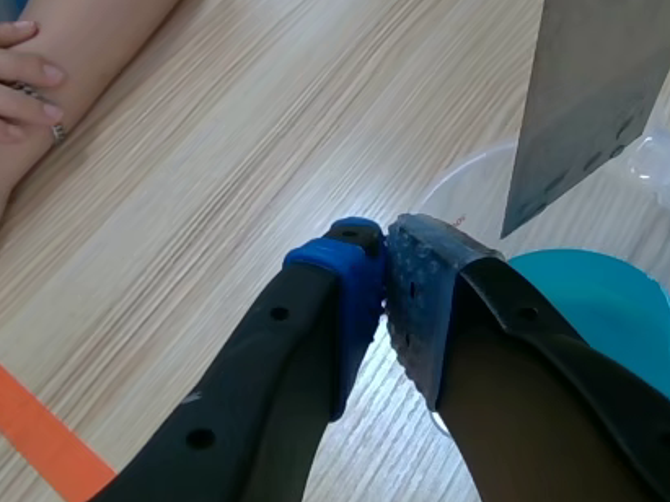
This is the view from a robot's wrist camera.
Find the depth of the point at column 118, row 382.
Roughly 28.8 centimetres.
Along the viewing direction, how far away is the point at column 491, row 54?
34.7 centimetres or so.
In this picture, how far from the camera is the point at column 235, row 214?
Close to 32.8 centimetres.
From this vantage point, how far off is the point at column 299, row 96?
Estimated at 36.9 centimetres.
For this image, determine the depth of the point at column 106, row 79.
41.6 centimetres, roughly.
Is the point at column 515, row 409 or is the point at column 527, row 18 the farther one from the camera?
I think the point at column 527, row 18.
